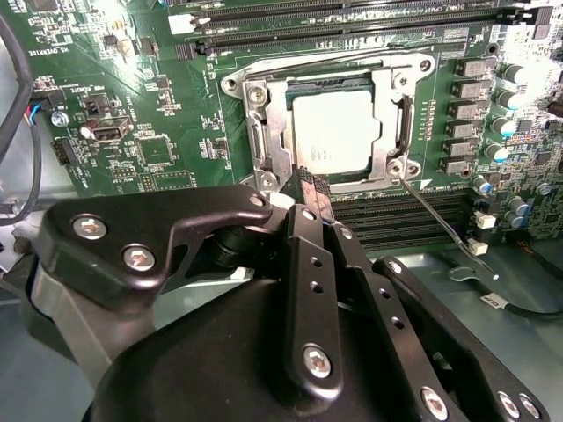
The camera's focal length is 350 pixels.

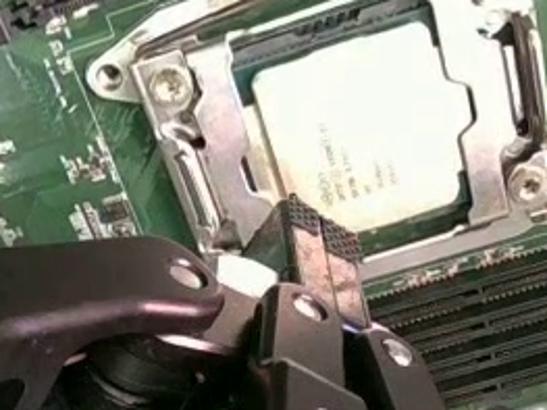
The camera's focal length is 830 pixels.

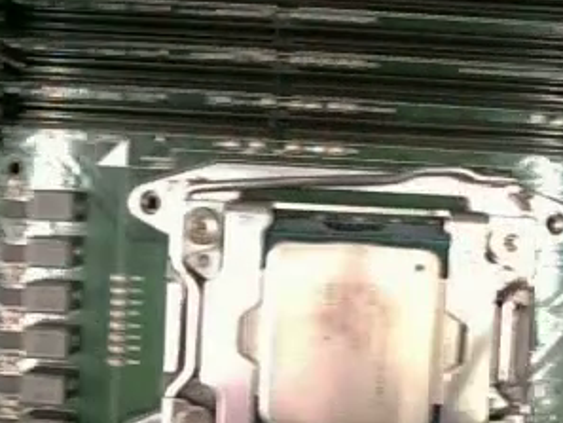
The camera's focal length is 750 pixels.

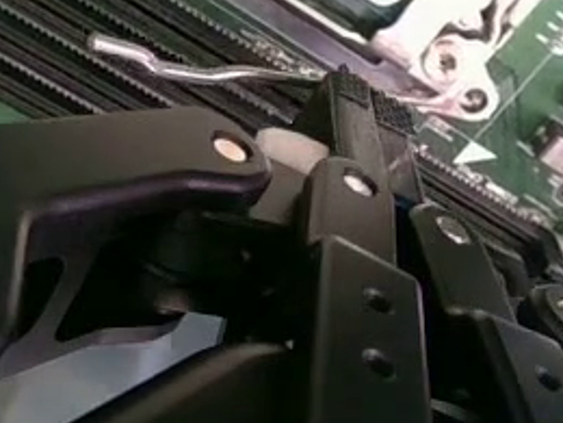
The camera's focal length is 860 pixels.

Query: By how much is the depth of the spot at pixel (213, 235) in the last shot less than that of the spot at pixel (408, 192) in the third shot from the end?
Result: 0.078 m
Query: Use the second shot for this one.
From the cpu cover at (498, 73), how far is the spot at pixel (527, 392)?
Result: 0.091 m
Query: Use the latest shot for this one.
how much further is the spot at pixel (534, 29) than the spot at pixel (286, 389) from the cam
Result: 0.081 m
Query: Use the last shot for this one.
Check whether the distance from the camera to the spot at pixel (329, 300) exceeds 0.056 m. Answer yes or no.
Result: Yes
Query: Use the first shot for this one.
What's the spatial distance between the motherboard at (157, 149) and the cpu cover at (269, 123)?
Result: 0.061 m
